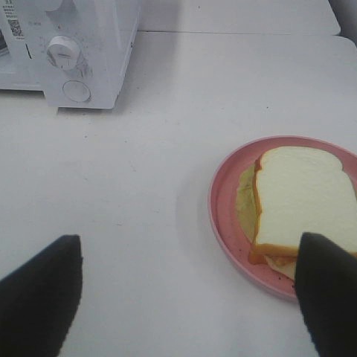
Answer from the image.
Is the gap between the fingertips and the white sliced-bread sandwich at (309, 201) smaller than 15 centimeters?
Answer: nope
